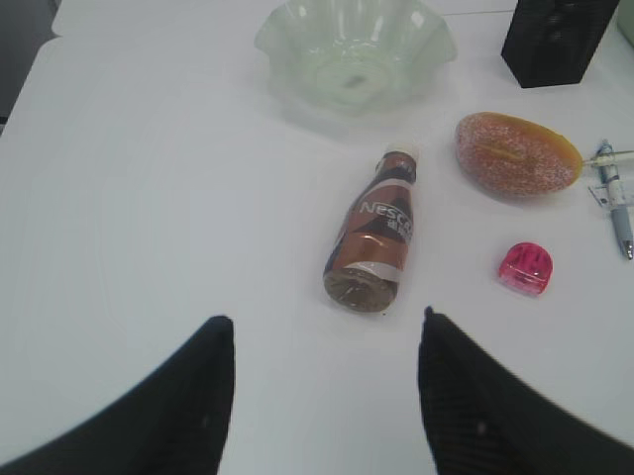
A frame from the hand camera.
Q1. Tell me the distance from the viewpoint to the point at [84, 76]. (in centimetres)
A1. ~58.4 centimetres

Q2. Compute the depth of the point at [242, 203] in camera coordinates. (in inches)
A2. ~18.1 inches

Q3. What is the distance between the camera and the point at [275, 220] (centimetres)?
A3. ~44.8 centimetres

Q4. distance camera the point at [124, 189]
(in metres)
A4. ~0.472 metres

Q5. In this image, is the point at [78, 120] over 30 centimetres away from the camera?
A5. Yes

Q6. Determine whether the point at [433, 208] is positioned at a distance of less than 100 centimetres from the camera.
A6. Yes

